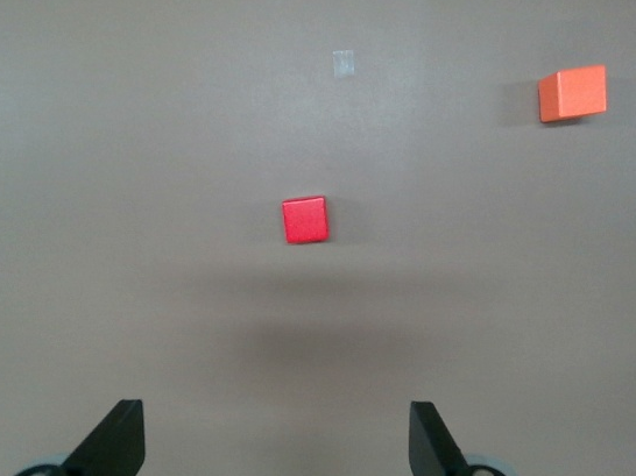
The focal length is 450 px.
(1) distance the point at (400, 397) and the point at (480, 243)
(A) 651 mm
(B) 133 mm
(C) 384 mm
(D) 226 mm
Solution: (D) 226 mm
(2) Quick sanity check: the point at (400, 397) more than 800 mm out from the camera?
(A) Yes
(B) No
Solution: (B) No
(3) What's the depth to the point at (480, 243)?
(A) 1296 mm
(B) 853 mm
(C) 562 mm
Solution: (C) 562 mm
(4) Which lies at a shorter distance from the camera: the point at (291, 257) or the point at (118, 453)?
(A) the point at (291, 257)
(B) the point at (118, 453)
Solution: (B) the point at (118, 453)
(5) Tell me how far into the scene the point at (490, 395) sits, measured from the camera.
(A) 590 mm
(B) 3511 mm
(C) 1937 mm
(D) 1069 mm
Solution: (A) 590 mm
(6) What's the as-the-crow-flies distance from the point at (483, 64) to the point at (490, 395)?
(A) 413 mm
(B) 254 mm
(C) 156 mm
Solution: (A) 413 mm
(7) What's the z-distance of the point at (555, 247) from the camera?
(A) 558 mm
(B) 1178 mm
Solution: (A) 558 mm
